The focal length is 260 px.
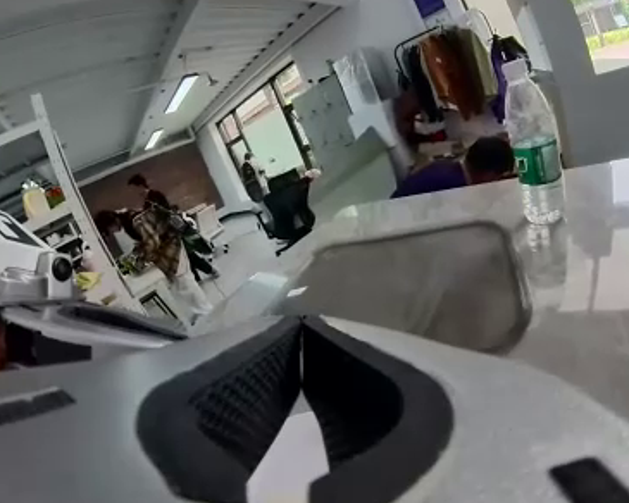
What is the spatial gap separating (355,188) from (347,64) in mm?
1502

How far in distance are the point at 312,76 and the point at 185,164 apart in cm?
322.1

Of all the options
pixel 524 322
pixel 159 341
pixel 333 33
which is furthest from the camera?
pixel 333 33

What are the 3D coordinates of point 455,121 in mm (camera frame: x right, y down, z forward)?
(1504, -1279, 2284)

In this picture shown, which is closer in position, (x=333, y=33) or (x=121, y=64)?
(x=121, y=64)

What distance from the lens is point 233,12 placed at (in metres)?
1.985

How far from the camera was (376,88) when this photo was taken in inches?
96.66

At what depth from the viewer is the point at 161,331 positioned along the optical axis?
14.4 cm

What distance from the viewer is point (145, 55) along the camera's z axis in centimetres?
200.3

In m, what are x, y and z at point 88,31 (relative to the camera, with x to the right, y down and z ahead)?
(-1.932, -1.715, 1.202)

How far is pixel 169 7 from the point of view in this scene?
145.3cm

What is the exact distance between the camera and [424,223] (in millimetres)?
482

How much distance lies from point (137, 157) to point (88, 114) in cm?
170.3

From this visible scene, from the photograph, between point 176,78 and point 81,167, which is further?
point 81,167

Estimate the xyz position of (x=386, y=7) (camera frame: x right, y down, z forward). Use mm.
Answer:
(893, -2710, 2074)

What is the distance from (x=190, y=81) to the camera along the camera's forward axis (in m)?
2.544

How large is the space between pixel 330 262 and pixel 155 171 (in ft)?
17.336

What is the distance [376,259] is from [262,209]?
2.479 m

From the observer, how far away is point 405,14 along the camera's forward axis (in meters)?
2.024

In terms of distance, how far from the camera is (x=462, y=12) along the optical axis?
171.5cm

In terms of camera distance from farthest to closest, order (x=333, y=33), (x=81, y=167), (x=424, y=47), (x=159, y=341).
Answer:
1. (x=81, y=167)
2. (x=333, y=33)
3. (x=424, y=47)
4. (x=159, y=341)

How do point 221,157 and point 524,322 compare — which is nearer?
point 524,322

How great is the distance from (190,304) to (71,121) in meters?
3.084
